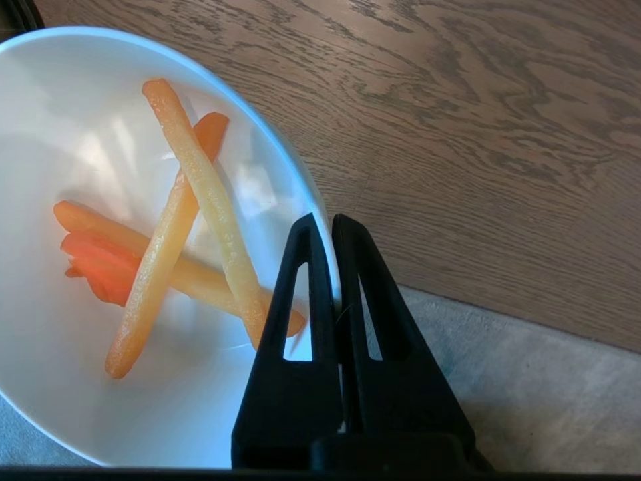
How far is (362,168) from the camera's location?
55.2cm

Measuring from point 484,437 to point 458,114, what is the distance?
584 mm

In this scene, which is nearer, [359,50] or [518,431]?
[359,50]

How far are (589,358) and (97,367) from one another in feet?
2.623

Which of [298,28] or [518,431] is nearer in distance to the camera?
[298,28]

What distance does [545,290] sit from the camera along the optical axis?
0.662 metres

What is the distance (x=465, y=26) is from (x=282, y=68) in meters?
0.211

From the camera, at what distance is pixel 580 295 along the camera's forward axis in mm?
671

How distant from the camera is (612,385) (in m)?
0.762

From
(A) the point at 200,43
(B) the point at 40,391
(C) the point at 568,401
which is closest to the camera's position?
(B) the point at 40,391

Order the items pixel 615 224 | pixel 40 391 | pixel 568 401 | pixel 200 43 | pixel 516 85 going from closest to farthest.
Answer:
pixel 40 391 < pixel 200 43 < pixel 516 85 < pixel 615 224 < pixel 568 401

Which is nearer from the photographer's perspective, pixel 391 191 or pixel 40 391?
pixel 40 391

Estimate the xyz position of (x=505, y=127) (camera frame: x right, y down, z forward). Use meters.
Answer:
(0.229, -0.140, 0.548)

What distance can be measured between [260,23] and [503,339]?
577mm

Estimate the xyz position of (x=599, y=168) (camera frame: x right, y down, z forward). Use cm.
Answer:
(36.6, -9.5, 58.4)

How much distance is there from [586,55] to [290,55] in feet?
1.143

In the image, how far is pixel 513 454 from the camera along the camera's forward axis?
0.818 metres

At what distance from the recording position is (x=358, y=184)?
0.561 m

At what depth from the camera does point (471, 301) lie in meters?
0.658

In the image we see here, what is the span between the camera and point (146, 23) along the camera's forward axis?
45.8 centimetres

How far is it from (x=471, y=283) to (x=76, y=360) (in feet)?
1.930

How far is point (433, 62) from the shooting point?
1.656 feet

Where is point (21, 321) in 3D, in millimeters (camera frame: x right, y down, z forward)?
(-98, 26, 133)
